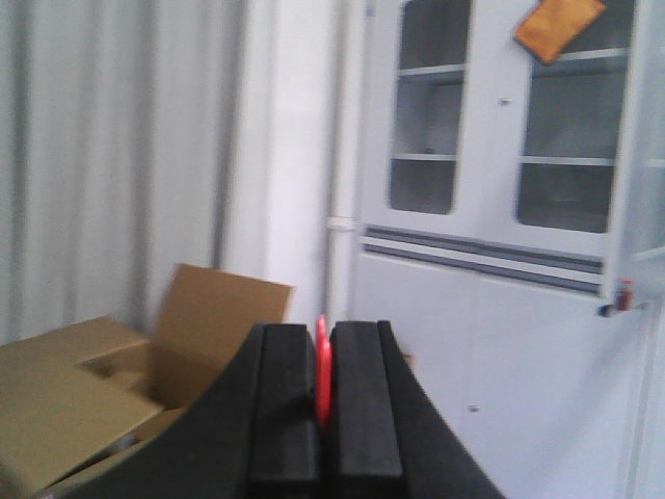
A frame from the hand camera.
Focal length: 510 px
### Is point (128, 84) in front of point (649, 54), as seen from the camera?
no

### How far is point (92, 145) from where the picture was taken (meters)? Number only.
1.36

### From where this photo was taken, how far away is point (535, 74) (meters)? Number only.
1.34

### Which is further into the scene, point (321, 140) or point (471, 352)?
point (321, 140)

### Give me the range from the camera to point (90, 95). Use meters. Number only.
1.34

